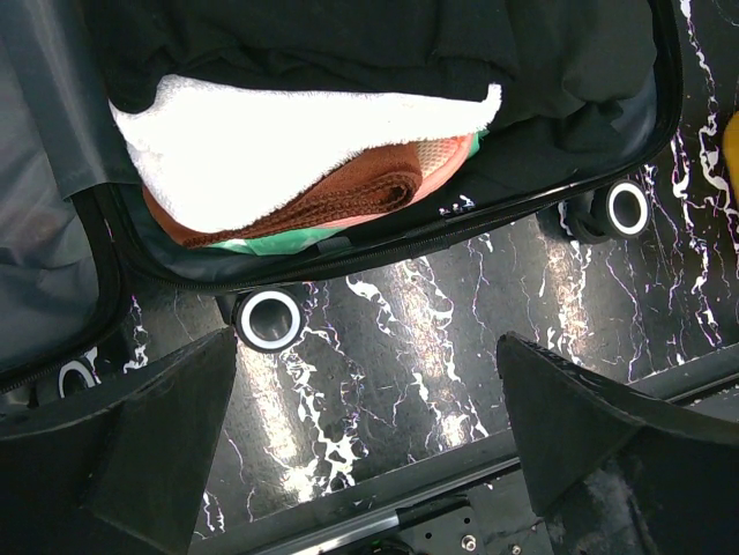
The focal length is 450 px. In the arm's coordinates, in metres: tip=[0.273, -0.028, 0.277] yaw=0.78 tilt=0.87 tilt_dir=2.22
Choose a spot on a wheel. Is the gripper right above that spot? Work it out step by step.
Wheel: pixel (269, 319)
Spot straight below the gripper: (324, 300)
Offset right in the image ≈ -0.046 m
Offset up in the image ≈ -0.014 m
Image right, in the arm's axes = (cos(yaw), sin(yaw)) = (cos(0.78), sin(0.78)) = (0.711, 0.703)
Image up, in the arm's axes = (-sin(yaw), cos(yaw)) = (-0.703, 0.711)
Move = offset right × image right + offset up × image up = -0.046 × (0.711, 0.703) + (-0.014) × (-0.703, 0.711) = (-0.023, -0.042) m
Goal = tip + move = (0.273, -0.028) + (-0.023, -0.042) = (0.250, -0.070) m
Length of the move = √((-0.023)² + (-0.042)²) = 0.048 m
Lined up (within 0.02 m)? 0.048 ≥ 0.02, so no
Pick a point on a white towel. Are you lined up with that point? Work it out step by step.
White towel: pixel (289, 150)
Spot straight below the gripper: (324, 300)
Offset right in the image ≈ -0.028 m
Offset up in the image ≈ 0.085 m
Image right, in the arm's axes = (cos(yaw), sin(yaw)) = (cos(0.78), sin(0.78)) = (0.711, 0.703)
Image up, in the arm's axes = (-sin(yaw), cos(yaw)) = (-0.703, 0.711)
Move = offset right × image right + offset up × image up = -0.028 × (0.711, 0.703) + 0.085 × (-0.703, 0.711) = (-0.080, 0.041) m
Goal = tip + move = (0.273, -0.028) + (-0.080, 0.041) = (0.193, 0.013) m
Length of the move = √((-0.080)² + 0.041²) = 0.090 m
Lined up (within 0.02 m)? 0.090 ≥ 0.02, so no
